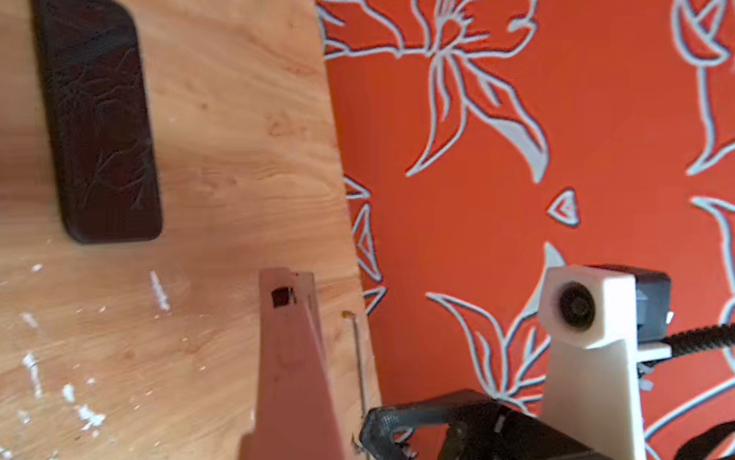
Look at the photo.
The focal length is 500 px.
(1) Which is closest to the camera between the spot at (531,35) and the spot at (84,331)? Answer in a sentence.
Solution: Measured from the camera, the closer of the spot at (531,35) and the spot at (84,331) is the spot at (84,331).
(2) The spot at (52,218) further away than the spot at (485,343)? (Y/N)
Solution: N
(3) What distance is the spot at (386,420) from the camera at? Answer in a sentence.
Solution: In this image, the depth of the spot at (386,420) is roughly 229 mm.
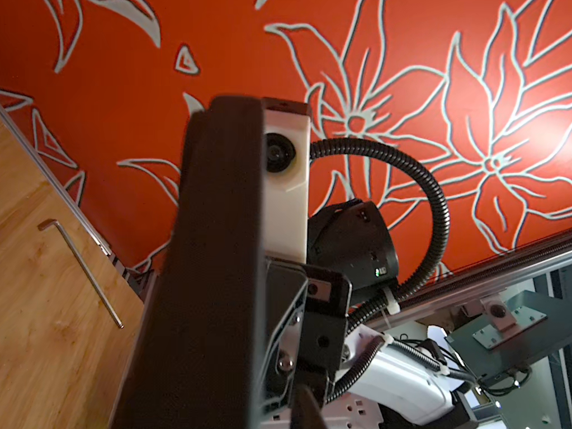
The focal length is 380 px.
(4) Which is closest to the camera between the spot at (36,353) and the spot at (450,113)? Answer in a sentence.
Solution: Measured from the camera, the closer of the spot at (36,353) and the spot at (450,113) is the spot at (36,353).
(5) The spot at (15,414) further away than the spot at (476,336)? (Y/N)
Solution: N
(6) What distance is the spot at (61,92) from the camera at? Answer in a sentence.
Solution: In this image, the depth of the spot at (61,92) is roughly 543 mm.
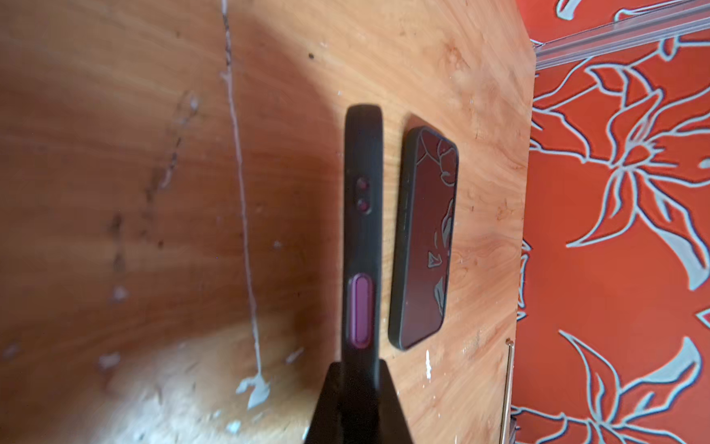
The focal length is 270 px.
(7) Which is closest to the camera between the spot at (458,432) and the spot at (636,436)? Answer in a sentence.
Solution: Measured from the camera, the closer of the spot at (458,432) and the spot at (636,436) is the spot at (458,432).
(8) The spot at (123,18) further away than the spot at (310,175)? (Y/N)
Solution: N
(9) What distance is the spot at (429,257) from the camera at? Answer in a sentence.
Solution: In this image, the depth of the spot at (429,257) is roughly 209 mm.
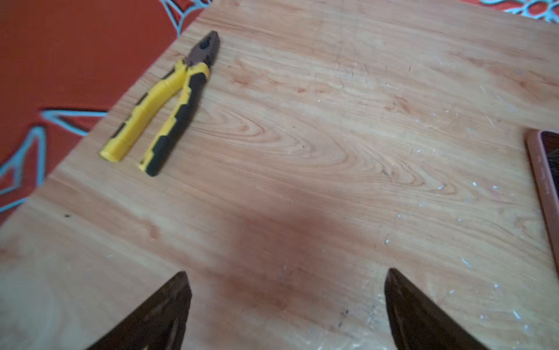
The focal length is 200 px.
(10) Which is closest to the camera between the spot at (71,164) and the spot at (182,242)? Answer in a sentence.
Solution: Measured from the camera, the closer of the spot at (71,164) and the spot at (182,242) is the spot at (182,242).
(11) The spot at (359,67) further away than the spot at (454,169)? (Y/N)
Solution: Y
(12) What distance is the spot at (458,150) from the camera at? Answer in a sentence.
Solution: In this image, the depth of the spot at (458,150) is roughly 197 mm.
